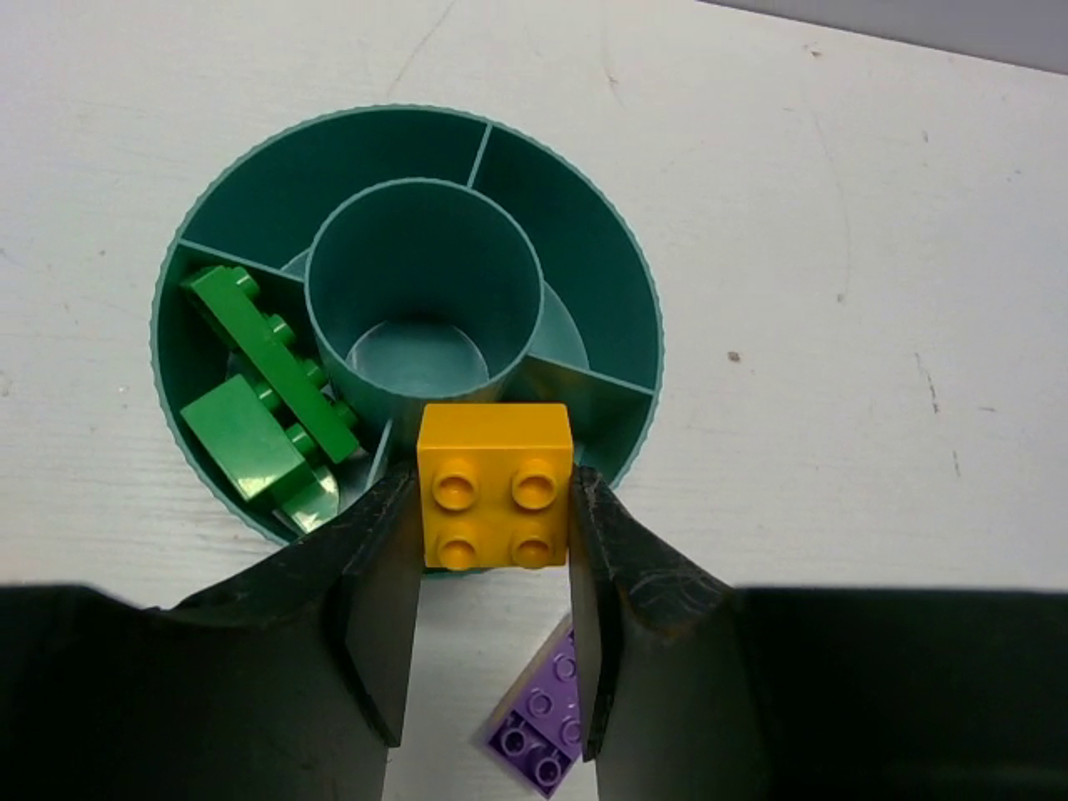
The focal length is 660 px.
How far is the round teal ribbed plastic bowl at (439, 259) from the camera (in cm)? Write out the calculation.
True size ≈ 14.9 cm
Edge pixels: (153, 356), (647, 265)
Size in pixels = √((647 − 153)² + (356 − 265)²) = 502 px
Distance = focal length × true size ÷ size in pixels = 660 × 14.9 ÷ 502 = 19.6 cm
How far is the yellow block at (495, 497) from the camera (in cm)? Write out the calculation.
True size ≈ 3.6 cm
Edge pixels: (495, 404), (495, 566)
Size in pixels = 566 − 404 = 162 px
Distance = focal length × true size ÷ size in pixels = 660 × 3.6 ÷ 162 = 14.7 cm
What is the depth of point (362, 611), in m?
0.088
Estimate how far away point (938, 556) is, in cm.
31.0
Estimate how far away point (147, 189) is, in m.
0.284
